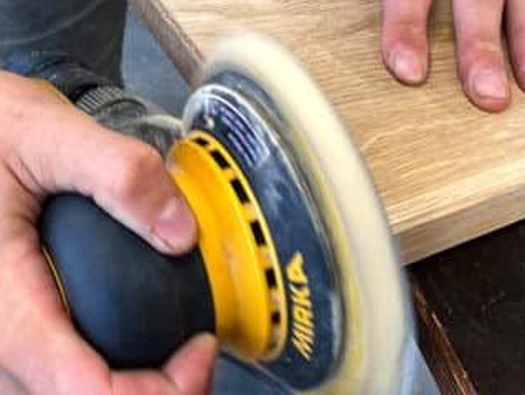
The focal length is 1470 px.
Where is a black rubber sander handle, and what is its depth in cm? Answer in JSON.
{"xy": [124, 285], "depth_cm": 55.6}
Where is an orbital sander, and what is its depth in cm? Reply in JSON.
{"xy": [251, 238], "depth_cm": 57.2}
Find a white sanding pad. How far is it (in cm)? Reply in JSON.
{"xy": [350, 243], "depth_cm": 54.0}
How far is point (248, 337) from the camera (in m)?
0.592
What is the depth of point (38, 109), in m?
0.568
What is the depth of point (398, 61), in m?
0.707
